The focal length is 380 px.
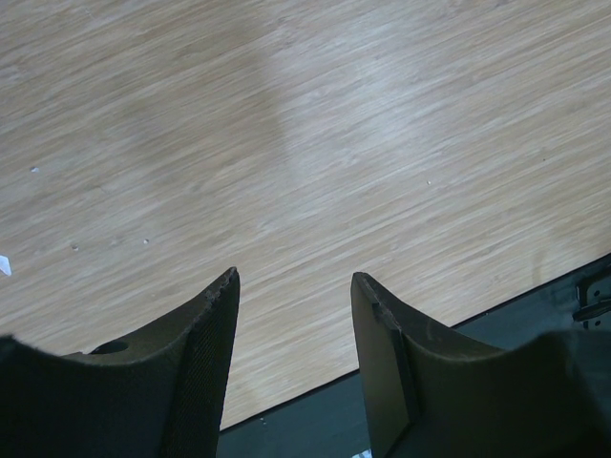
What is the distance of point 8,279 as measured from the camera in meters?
0.249

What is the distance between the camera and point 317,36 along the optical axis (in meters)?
0.225

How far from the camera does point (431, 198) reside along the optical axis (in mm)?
286

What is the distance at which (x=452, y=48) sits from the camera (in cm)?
24.2

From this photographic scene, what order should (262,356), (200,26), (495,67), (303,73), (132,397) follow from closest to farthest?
(132,397)
(200,26)
(303,73)
(495,67)
(262,356)

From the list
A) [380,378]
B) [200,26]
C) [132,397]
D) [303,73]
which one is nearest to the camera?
[132,397]

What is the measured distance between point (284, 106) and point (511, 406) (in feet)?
0.725

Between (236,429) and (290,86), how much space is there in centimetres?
30.3

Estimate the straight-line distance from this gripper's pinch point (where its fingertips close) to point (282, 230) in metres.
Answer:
0.126

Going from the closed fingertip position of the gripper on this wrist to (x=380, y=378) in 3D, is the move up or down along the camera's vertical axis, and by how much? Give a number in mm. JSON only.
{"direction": "down", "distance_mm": 20}

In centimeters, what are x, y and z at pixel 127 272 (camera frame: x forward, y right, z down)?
(26.3, -12.6, 2.9)

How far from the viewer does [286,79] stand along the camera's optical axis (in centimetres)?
23.1

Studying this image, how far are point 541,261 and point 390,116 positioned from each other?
0.669 ft

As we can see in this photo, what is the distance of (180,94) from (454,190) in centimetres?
20.5

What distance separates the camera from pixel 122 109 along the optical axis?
0.220 meters

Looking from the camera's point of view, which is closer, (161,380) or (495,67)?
(161,380)

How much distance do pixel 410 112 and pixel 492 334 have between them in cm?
23.4

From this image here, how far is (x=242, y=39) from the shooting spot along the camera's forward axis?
0.218m

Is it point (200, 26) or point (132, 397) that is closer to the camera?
point (132, 397)

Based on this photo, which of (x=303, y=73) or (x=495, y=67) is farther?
(x=495, y=67)

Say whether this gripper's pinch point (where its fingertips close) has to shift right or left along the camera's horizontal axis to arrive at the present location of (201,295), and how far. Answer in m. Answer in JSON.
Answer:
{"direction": "left", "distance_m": 0.029}

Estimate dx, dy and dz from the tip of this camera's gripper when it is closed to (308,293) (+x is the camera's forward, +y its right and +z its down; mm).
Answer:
(151, 5, 32)

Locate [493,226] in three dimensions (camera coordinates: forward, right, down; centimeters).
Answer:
(30.8, 15.4, -0.4)

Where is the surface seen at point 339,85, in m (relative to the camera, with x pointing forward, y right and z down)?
(0.238, 0.021, -0.093)

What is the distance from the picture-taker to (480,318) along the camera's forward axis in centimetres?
34.7

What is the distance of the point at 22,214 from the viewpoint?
234 mm

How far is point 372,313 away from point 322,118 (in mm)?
172
